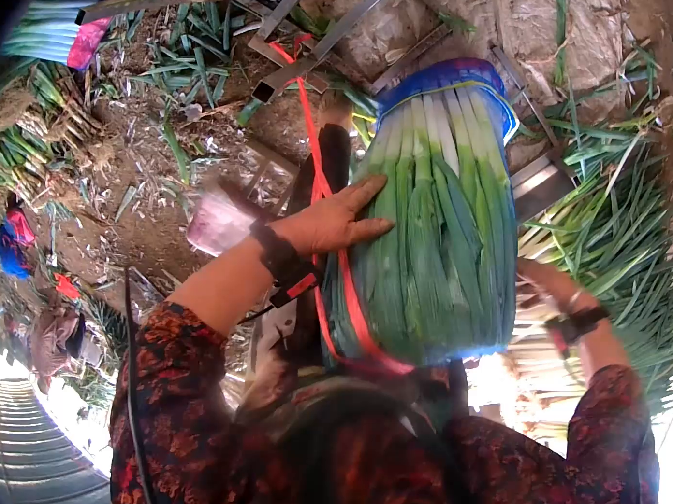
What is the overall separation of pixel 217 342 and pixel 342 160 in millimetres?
561

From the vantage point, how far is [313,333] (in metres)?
0.432

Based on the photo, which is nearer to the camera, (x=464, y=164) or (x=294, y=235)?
(x=294, y=235)

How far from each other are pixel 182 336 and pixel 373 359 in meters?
0.215

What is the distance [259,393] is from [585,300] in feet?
1.621

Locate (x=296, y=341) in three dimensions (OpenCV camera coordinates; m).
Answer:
(-0.063, 0.132, 0.431)

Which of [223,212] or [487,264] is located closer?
[487,264]

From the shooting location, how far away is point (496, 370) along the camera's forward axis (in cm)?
120.9

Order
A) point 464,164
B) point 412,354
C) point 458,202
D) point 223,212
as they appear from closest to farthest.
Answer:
1. point 412,354
2. point 458,202
3. point 464,164
4. point 223,212

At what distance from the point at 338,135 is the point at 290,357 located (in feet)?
1.756

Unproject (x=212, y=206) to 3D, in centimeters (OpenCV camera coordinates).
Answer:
(-31.5, -11.5, 69.4)

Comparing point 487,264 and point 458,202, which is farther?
point 458,202

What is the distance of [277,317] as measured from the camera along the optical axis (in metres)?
0.440

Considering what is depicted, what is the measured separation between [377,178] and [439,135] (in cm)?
15.1

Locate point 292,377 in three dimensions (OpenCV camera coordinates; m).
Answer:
(-0.069, 0.181, 0.407)

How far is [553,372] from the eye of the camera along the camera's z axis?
992 millimetres

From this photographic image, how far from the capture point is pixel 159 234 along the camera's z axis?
45.41 inches

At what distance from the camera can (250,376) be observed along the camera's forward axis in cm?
42.4

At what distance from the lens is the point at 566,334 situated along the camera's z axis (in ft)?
1.066

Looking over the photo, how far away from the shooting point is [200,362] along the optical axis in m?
0.246

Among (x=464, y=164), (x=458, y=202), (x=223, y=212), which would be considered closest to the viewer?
(x=458, y=202)

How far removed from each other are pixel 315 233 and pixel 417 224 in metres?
0.119

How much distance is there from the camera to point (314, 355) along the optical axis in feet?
1.384
